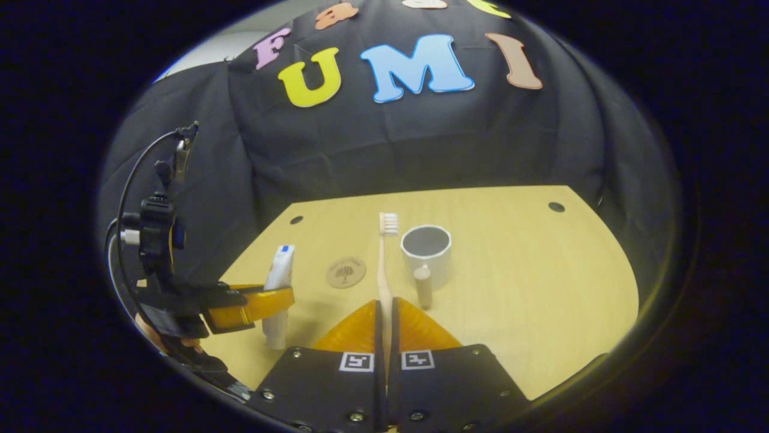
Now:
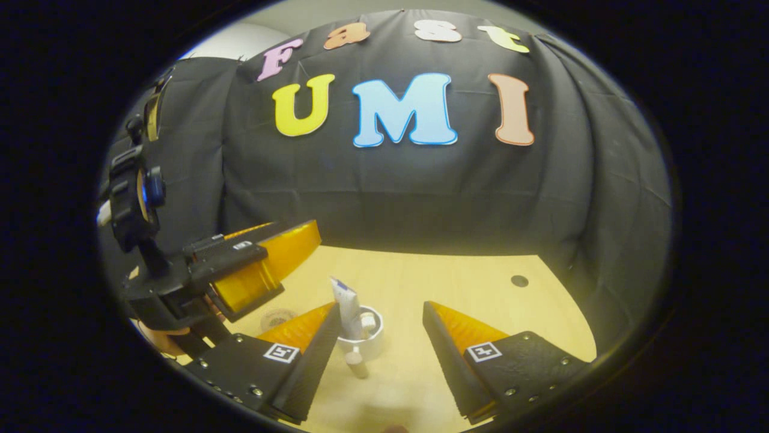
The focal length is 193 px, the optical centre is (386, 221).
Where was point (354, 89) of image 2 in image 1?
[362, 55]
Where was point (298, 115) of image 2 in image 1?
[311, 87]
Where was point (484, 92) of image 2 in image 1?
[487, 47]
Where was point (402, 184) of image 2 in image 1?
[430, 129]
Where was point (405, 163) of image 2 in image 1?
[429, 110]
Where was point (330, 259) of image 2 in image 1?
[377, 204]
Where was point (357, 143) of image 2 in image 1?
[377, 99]
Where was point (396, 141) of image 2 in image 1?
[416, 92]
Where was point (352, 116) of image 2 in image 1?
[367, 77]
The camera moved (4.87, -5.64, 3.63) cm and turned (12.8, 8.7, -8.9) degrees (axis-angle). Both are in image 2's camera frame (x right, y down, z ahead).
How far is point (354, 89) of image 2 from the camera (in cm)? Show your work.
Same point in image 1: (362, 55)
Lens distortion: too large to triangulate
Depth by eye ≈ 53.6 cm
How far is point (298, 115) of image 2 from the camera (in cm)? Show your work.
Same point in image 1: (311, 87)
Lens distortion: too large to triangulate
Depth by eye ≈ 62.6 cm
